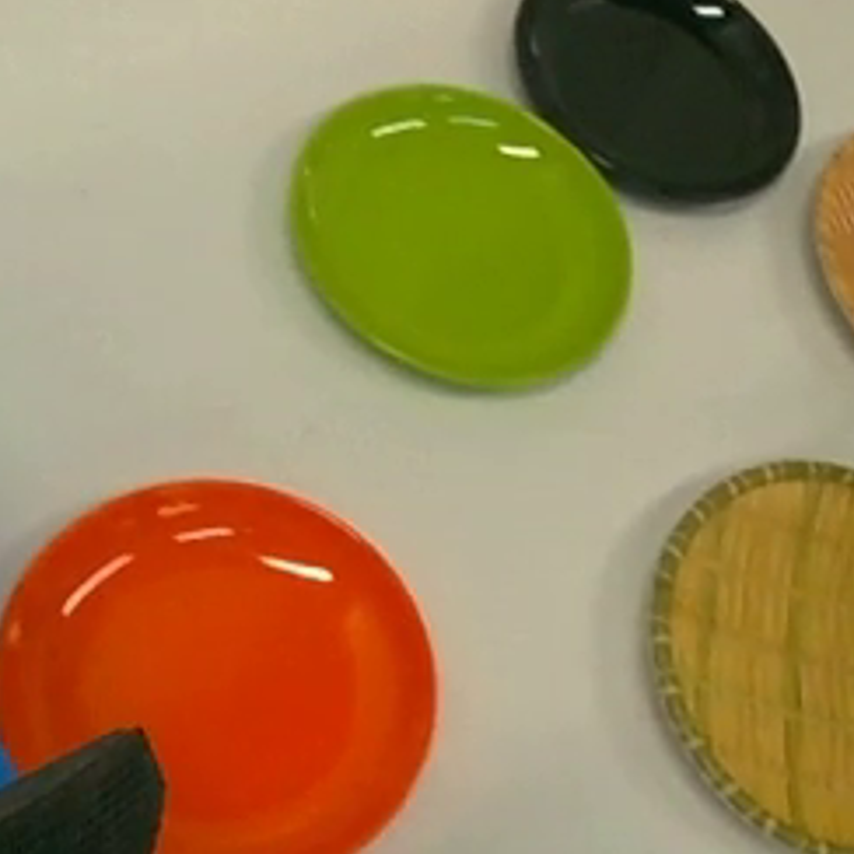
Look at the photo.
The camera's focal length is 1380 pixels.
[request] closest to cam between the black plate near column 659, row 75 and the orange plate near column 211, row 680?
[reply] orange plate
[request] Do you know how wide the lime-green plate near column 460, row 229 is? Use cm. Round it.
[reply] 15
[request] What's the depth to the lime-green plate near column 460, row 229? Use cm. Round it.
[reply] 59
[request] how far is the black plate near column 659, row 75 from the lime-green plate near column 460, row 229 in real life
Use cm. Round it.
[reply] 16
